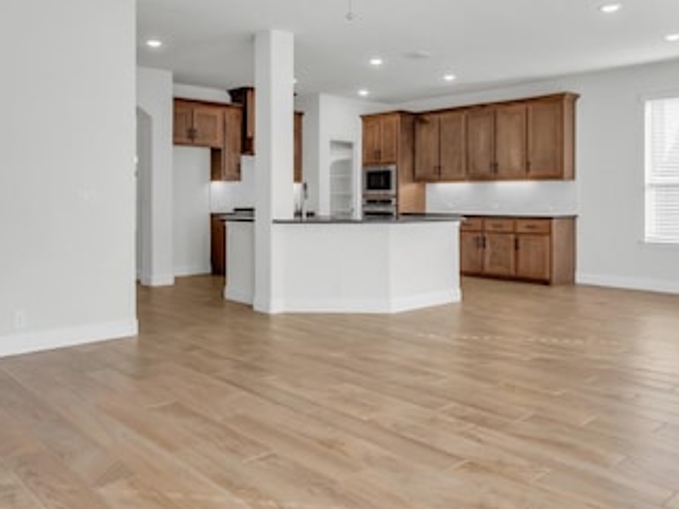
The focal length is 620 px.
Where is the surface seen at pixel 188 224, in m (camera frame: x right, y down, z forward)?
(-2.20, -0.46, 9.05)

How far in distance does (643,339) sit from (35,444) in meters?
4.41

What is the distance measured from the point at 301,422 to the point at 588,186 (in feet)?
21.6

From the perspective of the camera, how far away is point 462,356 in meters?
4.55

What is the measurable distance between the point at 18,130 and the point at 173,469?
299 cm

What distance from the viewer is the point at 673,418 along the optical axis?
10.8ft

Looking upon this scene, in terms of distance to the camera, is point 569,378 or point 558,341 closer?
point 569,378

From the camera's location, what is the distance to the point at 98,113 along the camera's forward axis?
4829mm

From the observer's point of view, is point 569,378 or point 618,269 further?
point 618,269

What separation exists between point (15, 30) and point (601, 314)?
5719 mm

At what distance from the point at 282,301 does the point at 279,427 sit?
3.03 meters

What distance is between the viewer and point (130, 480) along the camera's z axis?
8.55 ft

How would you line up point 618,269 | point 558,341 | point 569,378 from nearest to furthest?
point 569,378 < point 558,341 < point 618,269

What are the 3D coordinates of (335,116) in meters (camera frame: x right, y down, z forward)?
(-0.07, -2.39, 10.41)

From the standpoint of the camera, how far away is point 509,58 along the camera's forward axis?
23.9 feet

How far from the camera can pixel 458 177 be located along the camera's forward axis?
9.60 m

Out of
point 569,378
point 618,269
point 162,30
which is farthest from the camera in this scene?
point 618,269

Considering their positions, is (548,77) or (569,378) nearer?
(569,378)

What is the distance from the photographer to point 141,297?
7275mm

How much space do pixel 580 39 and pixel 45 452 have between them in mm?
6065

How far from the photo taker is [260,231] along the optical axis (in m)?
6.21

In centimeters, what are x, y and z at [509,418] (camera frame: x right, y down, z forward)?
(88, 83, 330)

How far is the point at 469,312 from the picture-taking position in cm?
628
